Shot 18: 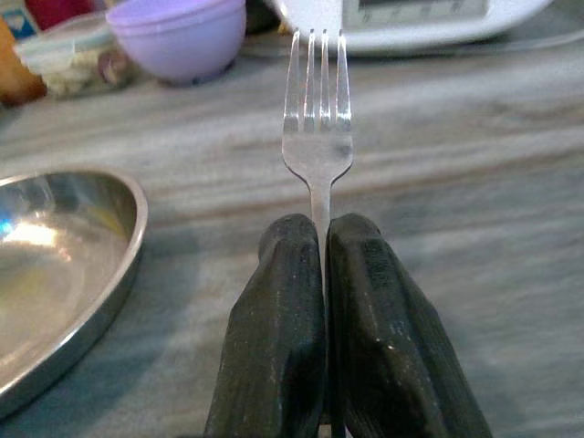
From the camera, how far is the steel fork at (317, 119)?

13.4 centimeters.

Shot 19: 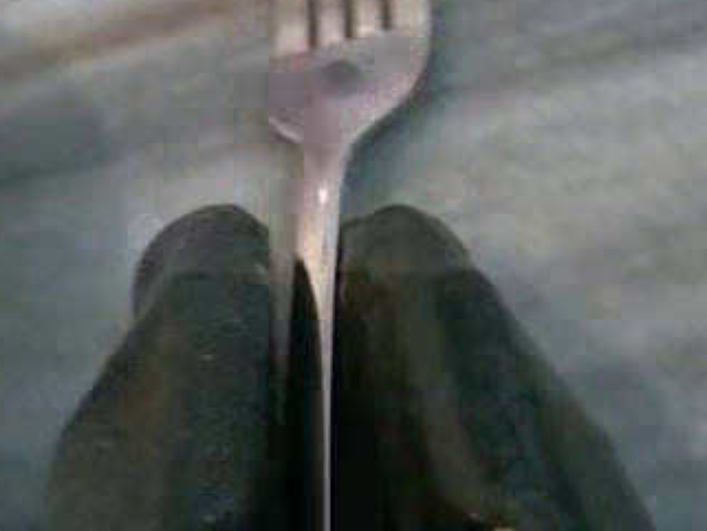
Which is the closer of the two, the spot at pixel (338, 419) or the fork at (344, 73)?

The spot at pixel (338, 419).

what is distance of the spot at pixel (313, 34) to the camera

12.9 centimeters.

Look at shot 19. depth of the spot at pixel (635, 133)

10.8 centimeters.

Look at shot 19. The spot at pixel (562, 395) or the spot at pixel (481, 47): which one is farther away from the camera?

The spot at pixel (481, 47).

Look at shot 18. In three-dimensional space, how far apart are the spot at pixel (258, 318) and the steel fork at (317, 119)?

9.0 centimeters.

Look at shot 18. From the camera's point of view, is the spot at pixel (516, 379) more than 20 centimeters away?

No.

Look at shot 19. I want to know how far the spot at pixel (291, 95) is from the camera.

12.2 centimeters.

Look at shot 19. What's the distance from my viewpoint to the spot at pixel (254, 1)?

13.8 centimeters.

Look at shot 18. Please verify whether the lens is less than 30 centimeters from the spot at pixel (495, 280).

Yes.

